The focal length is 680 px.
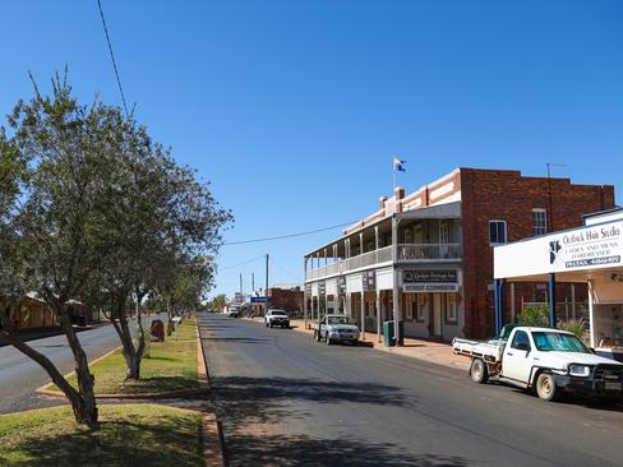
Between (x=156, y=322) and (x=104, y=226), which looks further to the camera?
(x=156, y=322)

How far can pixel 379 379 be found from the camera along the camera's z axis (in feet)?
60.8

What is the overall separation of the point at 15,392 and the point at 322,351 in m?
17.3

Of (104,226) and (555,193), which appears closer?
(104,226)

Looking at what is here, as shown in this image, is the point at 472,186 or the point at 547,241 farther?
the point at 472,186

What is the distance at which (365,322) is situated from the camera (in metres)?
53.0

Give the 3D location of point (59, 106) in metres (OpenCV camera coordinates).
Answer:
(-3.21, -1.62, 8.52)

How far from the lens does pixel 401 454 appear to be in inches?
350

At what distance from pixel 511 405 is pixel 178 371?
335 inches

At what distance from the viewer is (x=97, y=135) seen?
9.03 meters

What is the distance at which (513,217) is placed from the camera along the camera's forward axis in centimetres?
3666

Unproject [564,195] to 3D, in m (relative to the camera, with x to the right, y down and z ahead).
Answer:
(13.64, -2.03, 37.64)

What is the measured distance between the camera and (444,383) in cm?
1807

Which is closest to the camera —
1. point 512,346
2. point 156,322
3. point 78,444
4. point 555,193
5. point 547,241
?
point 78,444

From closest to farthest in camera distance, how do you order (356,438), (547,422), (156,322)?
(356,438) → (547,422) → (156,322)

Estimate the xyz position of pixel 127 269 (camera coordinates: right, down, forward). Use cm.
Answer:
(-307, 61, 1122)

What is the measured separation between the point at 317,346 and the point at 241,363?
11.5m

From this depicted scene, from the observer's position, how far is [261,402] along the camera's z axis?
1374 centimetres

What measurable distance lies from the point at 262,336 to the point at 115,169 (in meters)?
35.7

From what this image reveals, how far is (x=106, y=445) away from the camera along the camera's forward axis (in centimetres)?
829

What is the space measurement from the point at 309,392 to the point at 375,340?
24.0 meters

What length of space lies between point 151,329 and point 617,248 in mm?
19361

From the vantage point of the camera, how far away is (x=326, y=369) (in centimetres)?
2132
